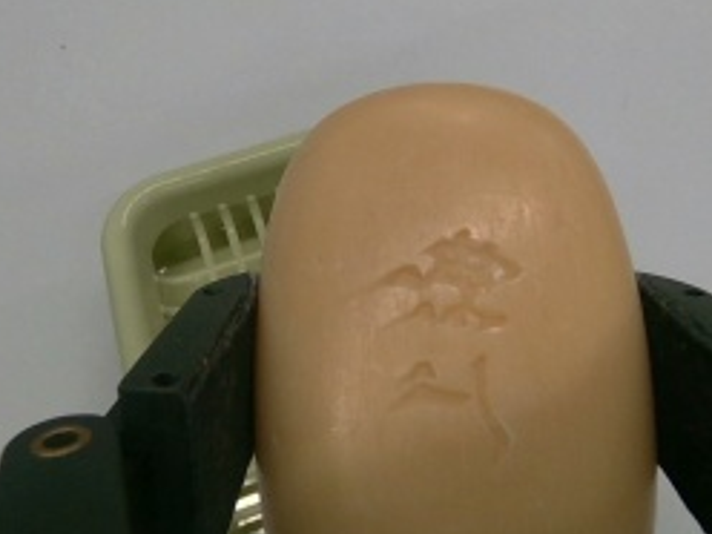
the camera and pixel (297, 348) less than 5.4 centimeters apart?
no
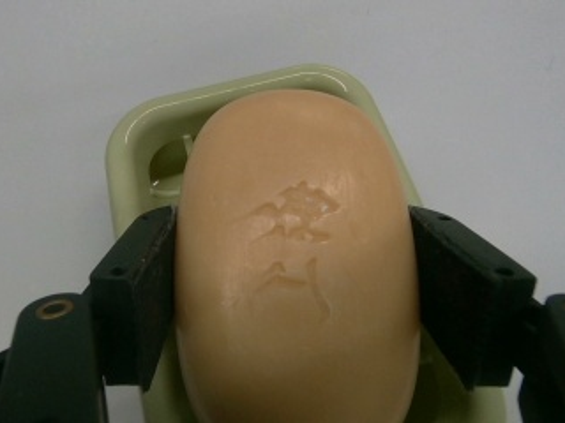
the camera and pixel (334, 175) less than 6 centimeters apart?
no
